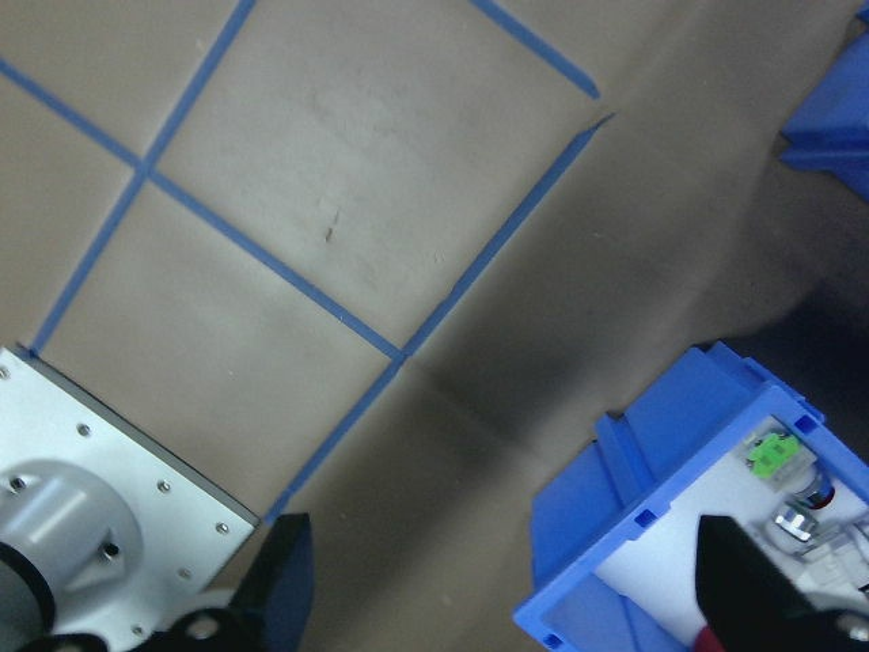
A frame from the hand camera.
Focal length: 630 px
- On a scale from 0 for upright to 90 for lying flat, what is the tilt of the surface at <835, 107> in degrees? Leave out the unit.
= 2
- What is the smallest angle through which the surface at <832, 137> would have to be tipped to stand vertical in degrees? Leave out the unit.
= 1
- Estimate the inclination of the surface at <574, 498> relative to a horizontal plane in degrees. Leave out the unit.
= 88
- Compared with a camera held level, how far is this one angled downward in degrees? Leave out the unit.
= 75
